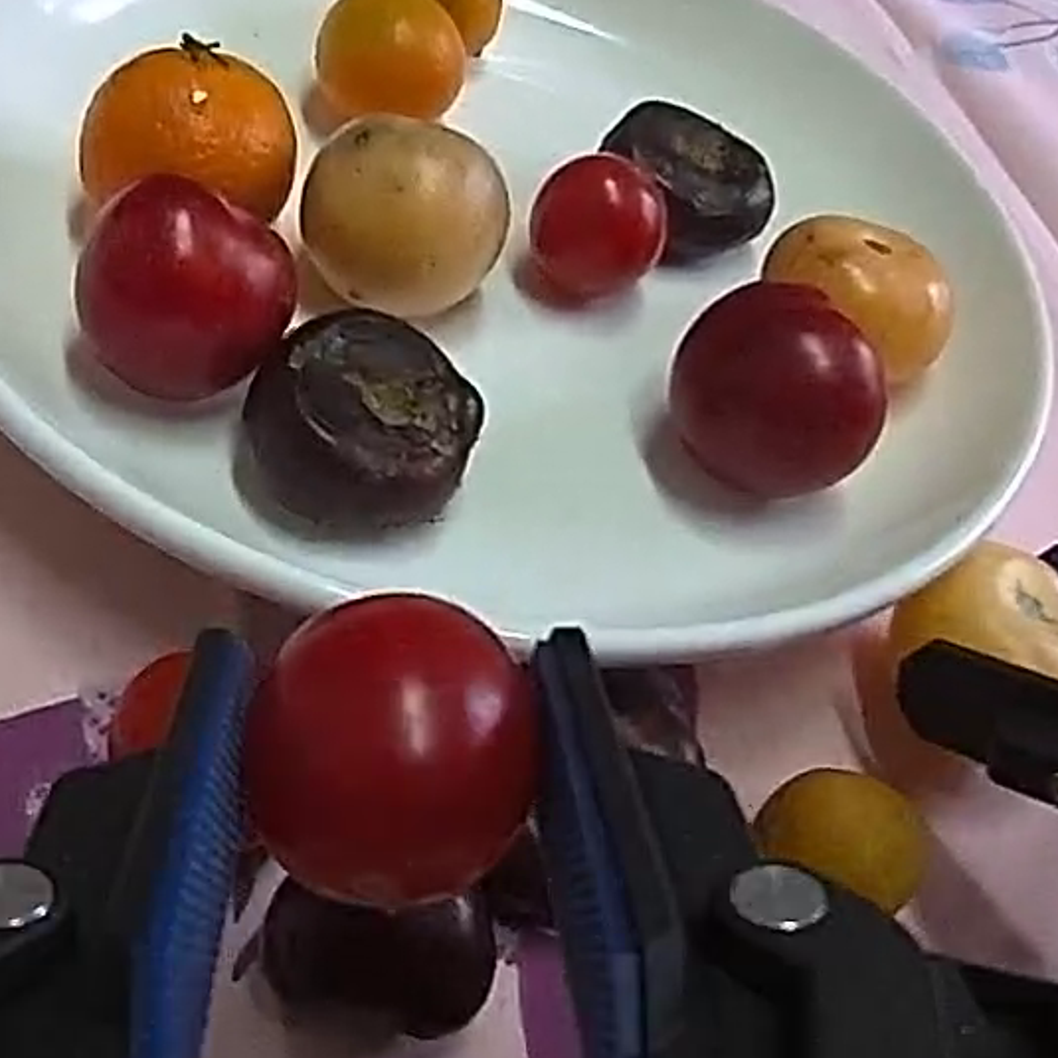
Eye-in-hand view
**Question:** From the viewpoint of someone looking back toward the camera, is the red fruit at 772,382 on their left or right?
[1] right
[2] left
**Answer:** [2] left

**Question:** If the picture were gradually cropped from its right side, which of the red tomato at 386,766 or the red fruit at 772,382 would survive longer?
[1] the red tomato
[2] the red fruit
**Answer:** [1] the red tomato

